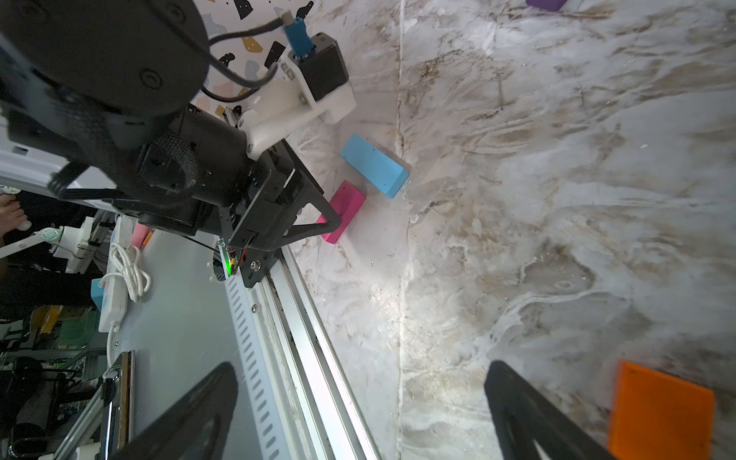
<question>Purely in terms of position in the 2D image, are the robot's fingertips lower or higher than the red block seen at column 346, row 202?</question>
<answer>lower</answer>
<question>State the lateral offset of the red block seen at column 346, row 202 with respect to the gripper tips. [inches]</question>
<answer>left by 0.7 in</answer>
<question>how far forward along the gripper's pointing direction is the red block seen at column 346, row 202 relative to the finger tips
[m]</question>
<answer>0.186 m</answer>
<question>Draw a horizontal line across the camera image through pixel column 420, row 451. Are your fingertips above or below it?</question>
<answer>above</answer>
